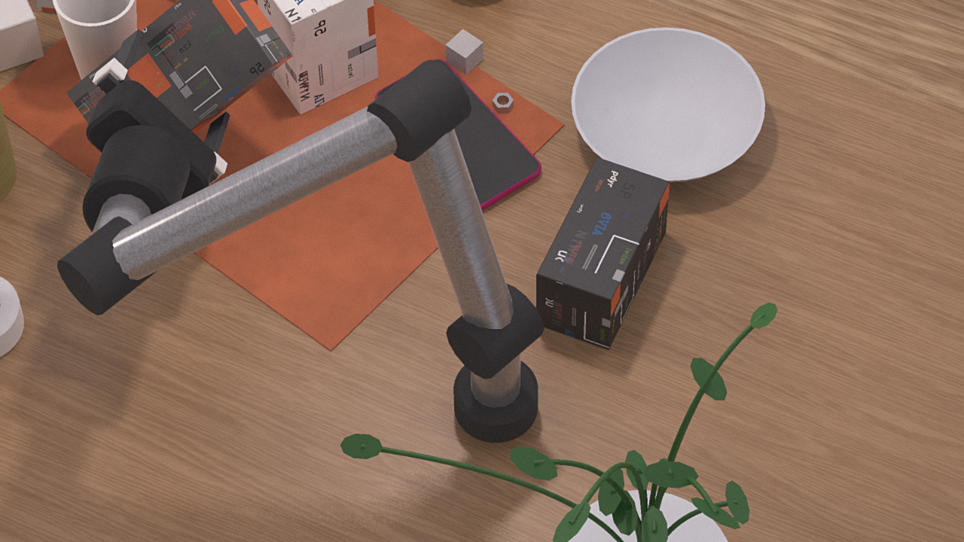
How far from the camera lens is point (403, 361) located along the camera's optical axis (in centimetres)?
234.1

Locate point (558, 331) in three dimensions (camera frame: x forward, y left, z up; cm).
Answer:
(235.4, -6.3, -5.0)

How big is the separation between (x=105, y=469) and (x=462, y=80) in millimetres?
482

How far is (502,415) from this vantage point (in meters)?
2.267

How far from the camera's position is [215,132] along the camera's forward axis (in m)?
2.368

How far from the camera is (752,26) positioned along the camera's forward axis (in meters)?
3.381

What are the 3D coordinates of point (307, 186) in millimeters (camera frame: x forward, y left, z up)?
(2085, 128, 62)

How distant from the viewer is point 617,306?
231.4 centimetres

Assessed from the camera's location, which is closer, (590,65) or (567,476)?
(567,476)

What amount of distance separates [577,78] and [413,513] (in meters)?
0.432

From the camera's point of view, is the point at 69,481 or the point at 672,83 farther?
the point at 672,83

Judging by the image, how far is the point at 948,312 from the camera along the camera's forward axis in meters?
2.364

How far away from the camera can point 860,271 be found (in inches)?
94.01

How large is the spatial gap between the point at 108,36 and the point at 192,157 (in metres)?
0.197

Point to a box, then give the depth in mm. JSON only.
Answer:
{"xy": [602, 252], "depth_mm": 2310}

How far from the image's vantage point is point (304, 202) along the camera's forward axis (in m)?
2.431

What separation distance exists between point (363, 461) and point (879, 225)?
1.611 feet
